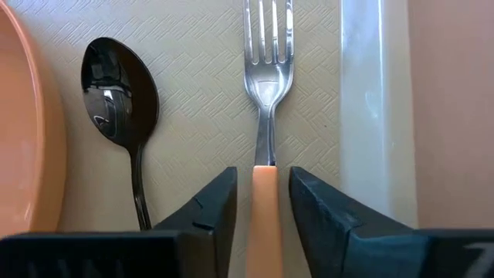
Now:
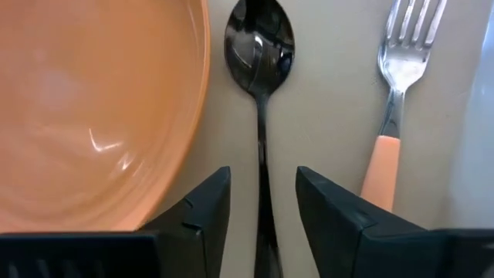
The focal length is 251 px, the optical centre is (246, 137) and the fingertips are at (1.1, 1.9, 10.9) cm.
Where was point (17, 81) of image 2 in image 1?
out of view
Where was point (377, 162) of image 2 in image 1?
[256, 196]
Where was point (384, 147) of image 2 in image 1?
[260, 179]
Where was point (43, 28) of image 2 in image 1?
out of view
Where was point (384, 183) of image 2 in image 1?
[266, 219]
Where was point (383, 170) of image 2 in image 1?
[263, 203]
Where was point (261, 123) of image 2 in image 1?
[135, 178]
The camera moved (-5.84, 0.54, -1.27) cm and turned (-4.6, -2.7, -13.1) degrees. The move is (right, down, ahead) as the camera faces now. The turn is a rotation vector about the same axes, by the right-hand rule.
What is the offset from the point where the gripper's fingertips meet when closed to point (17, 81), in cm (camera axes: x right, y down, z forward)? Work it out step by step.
In image 1: out of view, so can't triangulate
Estimated depth ~ 16.8 cm
Right of the camera ~ -15.5 cm
Down from the camera ~ -3.8 cm
From the fingertips = (right, down, depth) - fingertips = (-15.5, -3.8, 16.8) - (1.1, 1.9, 10.9) = (-16.6, -5.7, 5.9) cm
Between the fingers? no
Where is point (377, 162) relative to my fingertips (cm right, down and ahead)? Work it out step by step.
In image 1: (256, 196)
Lens distortion: small
Corrected for the turn = (256, 196) rotated by (4.6, 2.7, 13.1) degrees = (256, 177)
Shift in x = 256 - 377 = -121 px
Pixels from centre = 256 - 246 = 10 px
Depth = (focal length * move right - pixels from centre * move ahead) / shift = (251 * (-5.84) - 10 * (-1.27)) / (-121) = (-1465.84 - (-12.7)) / (-121) = -1453.14 / (-121) = 12.0 cm
Right of the camera = (x - centre x) * depth / focal length = (377 - 246) * 12.0 / 251 = 6.3 cm
Down from the camera = (y - centre y) * depth / focal length = (162 - 137) * 12.0 / 251 = 1.2 cm
From the fingertips = (right, down, depth) - fingertips = (6.3, 1.2, 12.0) - (1.1, 1.9, 10.9) = (5.2, -0.7, 1.1) cm
Between the fingers? no
